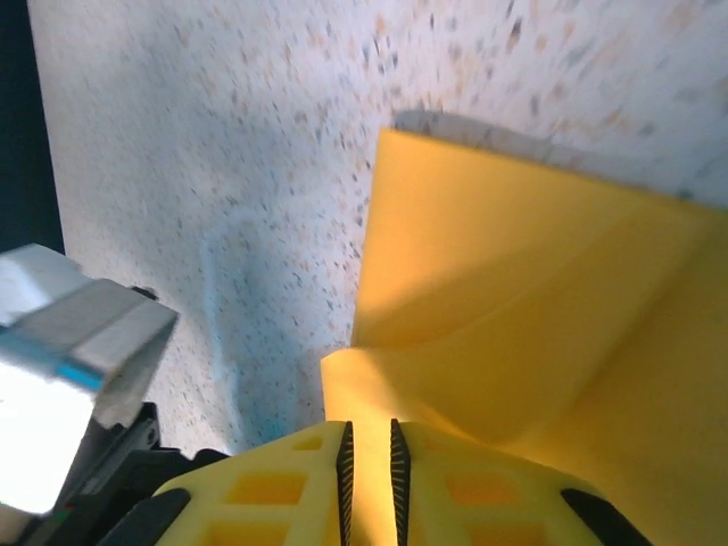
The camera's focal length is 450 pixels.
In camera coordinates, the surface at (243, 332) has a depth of 0.19 metres.
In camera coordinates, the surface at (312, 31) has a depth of 0.12 metres.
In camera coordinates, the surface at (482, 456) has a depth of 0.07 metres.
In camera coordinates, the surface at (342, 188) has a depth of 0.12 metres.
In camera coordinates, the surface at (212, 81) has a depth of 0.17 metres.
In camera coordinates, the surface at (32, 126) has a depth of 0.50 metres.
